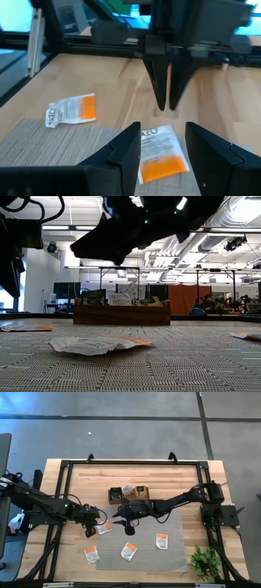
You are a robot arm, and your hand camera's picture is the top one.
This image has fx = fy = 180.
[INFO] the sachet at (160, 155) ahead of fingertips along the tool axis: 10.3 cm
